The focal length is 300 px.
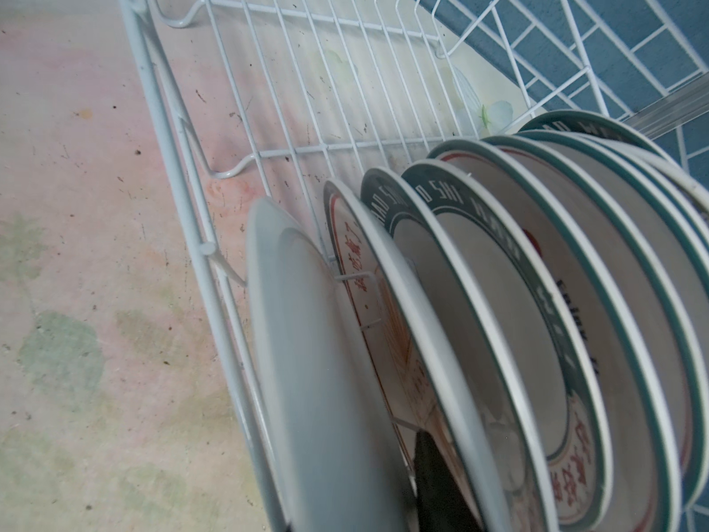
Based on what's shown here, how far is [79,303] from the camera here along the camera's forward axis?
17.6cm

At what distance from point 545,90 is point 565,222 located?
1.572 feet

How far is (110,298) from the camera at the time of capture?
0.182 m

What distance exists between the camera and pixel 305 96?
0.263 metres

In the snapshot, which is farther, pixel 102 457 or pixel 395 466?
pixel 102 457

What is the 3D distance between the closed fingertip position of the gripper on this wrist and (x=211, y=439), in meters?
0.136

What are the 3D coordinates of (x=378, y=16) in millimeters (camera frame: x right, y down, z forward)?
(26, -247, 327)

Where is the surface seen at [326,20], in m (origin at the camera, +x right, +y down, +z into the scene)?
(-0.025, -0.216, 0.293)

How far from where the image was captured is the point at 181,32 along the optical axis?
237 mm

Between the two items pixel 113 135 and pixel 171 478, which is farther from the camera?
pixel 113 135

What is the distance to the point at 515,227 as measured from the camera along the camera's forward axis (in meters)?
0.096

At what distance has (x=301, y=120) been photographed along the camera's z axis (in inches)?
10.19

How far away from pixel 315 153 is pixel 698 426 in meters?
0.261

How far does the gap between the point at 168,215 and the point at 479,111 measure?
34.7cm

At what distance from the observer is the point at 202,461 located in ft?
0.586

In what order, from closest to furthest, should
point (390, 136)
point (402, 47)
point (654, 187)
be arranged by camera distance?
point (654, 187), point (390, 136), point (402, 47)

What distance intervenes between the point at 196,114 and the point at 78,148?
7.0 cm

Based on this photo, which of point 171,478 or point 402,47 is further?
point 402,47

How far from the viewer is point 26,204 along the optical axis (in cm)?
17.9

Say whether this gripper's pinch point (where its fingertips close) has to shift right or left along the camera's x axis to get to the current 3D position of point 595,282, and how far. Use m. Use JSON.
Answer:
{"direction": "right", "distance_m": 0.069}

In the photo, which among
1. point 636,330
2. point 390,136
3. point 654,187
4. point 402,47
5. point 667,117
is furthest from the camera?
point 667,117

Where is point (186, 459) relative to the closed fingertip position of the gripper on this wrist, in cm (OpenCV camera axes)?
(-10.3, 5.1, 8.4)

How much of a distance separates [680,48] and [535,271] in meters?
0.514

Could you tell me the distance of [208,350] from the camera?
0.194m

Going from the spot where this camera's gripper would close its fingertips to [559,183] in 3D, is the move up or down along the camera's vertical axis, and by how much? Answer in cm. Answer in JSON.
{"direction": "up", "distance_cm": 8.5}

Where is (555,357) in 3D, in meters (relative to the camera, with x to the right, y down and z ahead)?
(0.067, 0.029, 0.093)

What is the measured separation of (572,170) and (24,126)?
0.282m
